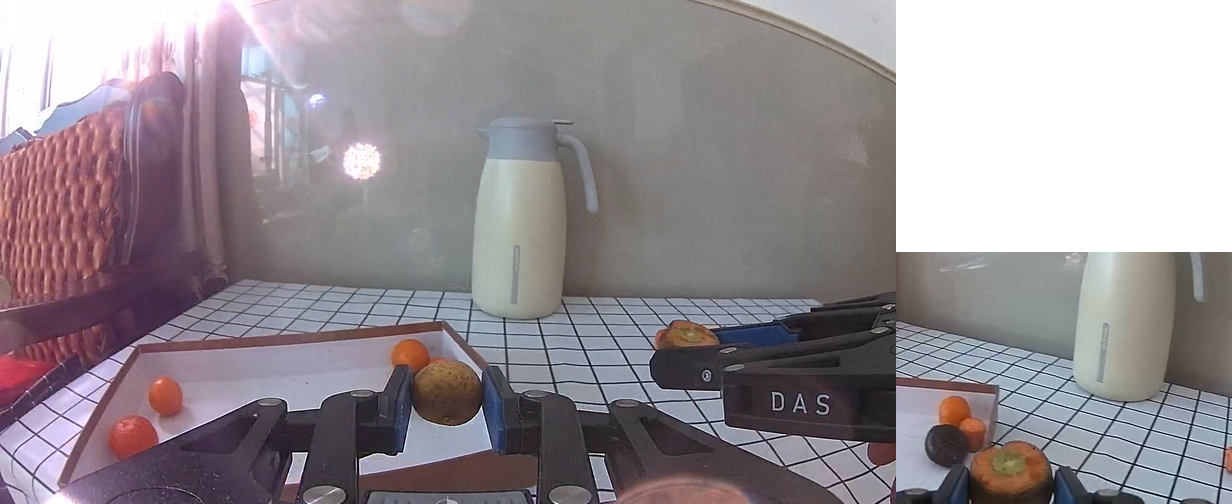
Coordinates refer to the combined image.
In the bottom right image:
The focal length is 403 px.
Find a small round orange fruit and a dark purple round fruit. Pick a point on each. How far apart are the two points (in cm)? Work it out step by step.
Small round orange fruit: pixel (954, 410), depth ≈ 42.5 cm
Dark purple round fruit: pixel (945, 444), depth ≈ 37.6 cm
Gap across the image ≈ 2.8 cm
Depth gap = 42.5 - 37.6 = 4.9 cm
Distance = √(gap across the image² + depth gap²) = √(2.8² + 4.9²) = 5.6 cm
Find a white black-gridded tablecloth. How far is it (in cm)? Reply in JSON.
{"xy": [1184, 446], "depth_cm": 42.7}
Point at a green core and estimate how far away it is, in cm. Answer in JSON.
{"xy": [1009, 461], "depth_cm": 14.1}
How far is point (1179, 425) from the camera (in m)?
0.47
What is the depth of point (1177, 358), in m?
0.60
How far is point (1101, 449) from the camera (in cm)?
42.5
